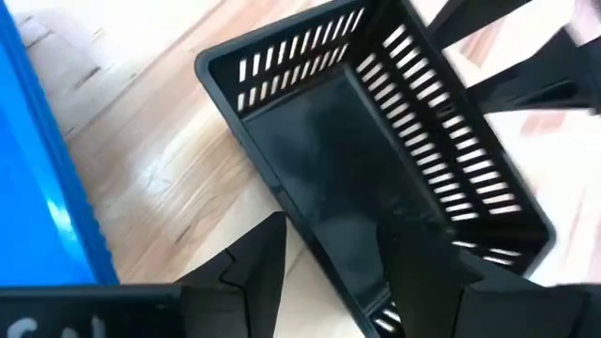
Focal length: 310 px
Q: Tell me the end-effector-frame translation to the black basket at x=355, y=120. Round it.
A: Right 1 in, up 1 in and forward 4 in
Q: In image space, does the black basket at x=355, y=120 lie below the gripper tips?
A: No
